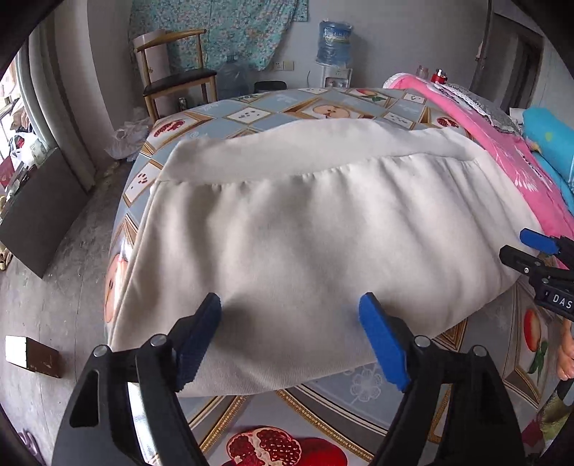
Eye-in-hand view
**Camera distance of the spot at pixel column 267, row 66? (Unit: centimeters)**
134.7

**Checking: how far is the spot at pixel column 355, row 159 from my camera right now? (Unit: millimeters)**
190

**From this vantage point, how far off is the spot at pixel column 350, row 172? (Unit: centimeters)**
18.2

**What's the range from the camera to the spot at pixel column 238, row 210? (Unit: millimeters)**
157

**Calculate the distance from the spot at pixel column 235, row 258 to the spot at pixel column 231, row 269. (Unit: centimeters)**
0.7

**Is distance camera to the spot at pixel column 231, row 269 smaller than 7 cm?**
no

